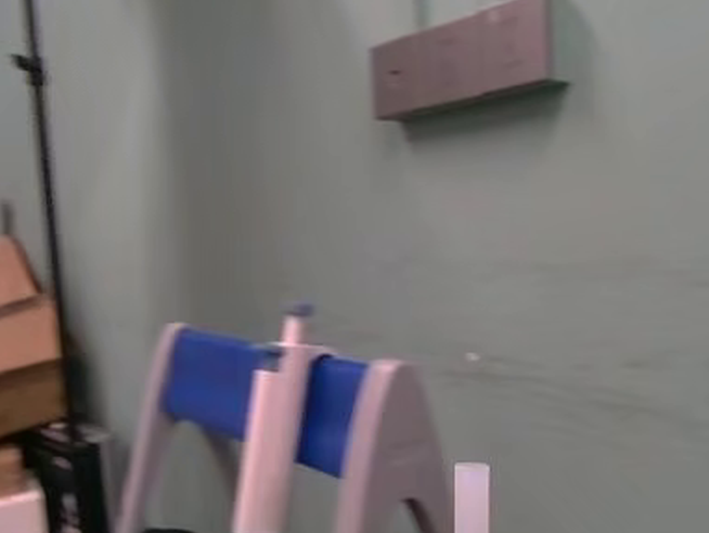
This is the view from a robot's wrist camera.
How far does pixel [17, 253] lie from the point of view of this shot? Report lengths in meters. 1.78 m.
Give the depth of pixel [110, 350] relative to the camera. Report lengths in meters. 1.71 m.
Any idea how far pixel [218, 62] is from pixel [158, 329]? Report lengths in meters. 0.55 m.
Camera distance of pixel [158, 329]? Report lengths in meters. 1.51 m.
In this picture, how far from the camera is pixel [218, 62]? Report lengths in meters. 1.25 m.
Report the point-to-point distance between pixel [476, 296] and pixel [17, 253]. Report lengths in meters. 1.32 m.
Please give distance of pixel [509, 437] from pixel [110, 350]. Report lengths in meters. 1.16 m.
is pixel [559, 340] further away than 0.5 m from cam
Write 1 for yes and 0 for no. 1
